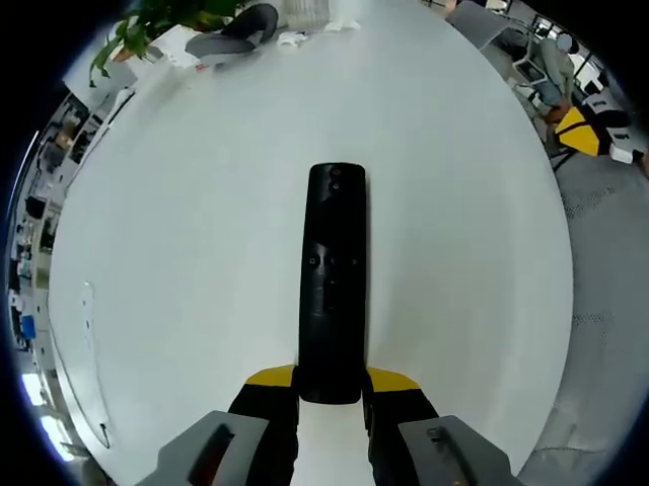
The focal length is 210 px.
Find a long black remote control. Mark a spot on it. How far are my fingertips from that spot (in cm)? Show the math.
Where the fingertips would meet: at (331, 342), depth ≈ 12.4 cm
Long black remote control: at (335, 247), depth ≈ 11.6 cm
Ahead = object depth − fingertip depth = 11.6 − 12.4 = -0.8 cm
Right of the fingertips ≈ 0.2 cm
Down from the fingertips ≈ -5.7 cm
Total distance = √(ahead² + right² + down²) = √((-0.8)² + 0.2² + (-5.7)²) = 5.8 cm
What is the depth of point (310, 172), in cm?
12.7
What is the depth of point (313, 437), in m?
0.113
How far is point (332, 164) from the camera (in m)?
0.123
